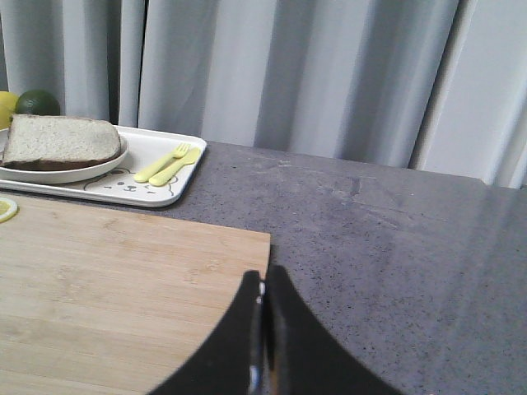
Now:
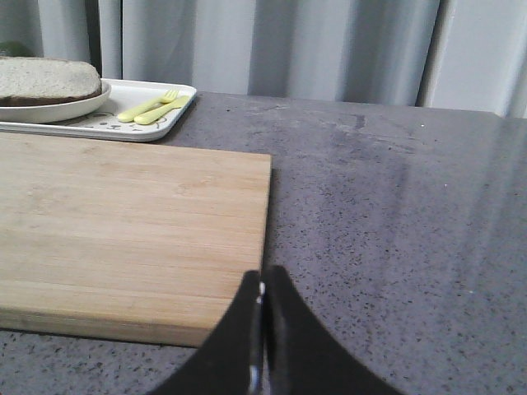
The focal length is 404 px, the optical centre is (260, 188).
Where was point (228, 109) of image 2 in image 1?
[234, 166]
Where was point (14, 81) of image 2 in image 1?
[42, 143]
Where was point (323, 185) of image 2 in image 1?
[314, 267]
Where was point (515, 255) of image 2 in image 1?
[474, 358]
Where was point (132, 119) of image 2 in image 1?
[147, 180]
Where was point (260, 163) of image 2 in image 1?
[260, 244]
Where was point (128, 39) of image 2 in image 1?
[145, 90]
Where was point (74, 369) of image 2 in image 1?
out of view
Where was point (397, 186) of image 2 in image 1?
[381, 271]
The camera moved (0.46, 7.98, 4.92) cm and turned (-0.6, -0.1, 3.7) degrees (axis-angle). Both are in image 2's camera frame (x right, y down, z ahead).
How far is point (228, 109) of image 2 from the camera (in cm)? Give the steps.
Same point in image 1: (234, 166)
Lens distortion: small
Corrected for the turn = (234, 166) rotated by (0.6, 0.1, -3.7) degrees = (233, 163)
Parallax in y = 163 - 109 = 54 px
Pixels from centre = 163 - 188 = -25 px
Depth = (focal length * move down - pixels from centre * move ahead) / parallax = (404 * 7.98 - (-25) * 4.92) / 54 = (3223.92 - (-123)) / 54 = 3346.92 / 54 = 62.0 cm
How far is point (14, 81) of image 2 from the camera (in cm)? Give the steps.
Same point in image 1: (42, 143)
Lens distortion: small
Corrected for the turn = (42, 143) rotated by (0.6, 0.1, -3.7) degrees = (40, 153)
Parallax in y = 153 - 81 = 72 px
Pixels from centre = 153 - 188 = -35 px
Depth = (focal length * move down - pixels from centre * move ahead) / parallax = (404 * 7.98 - (-35) * 4.92) / 72 = (3223.92 - (-172.2)) / 72 = 3396.12 / 72 = 47.2 cm
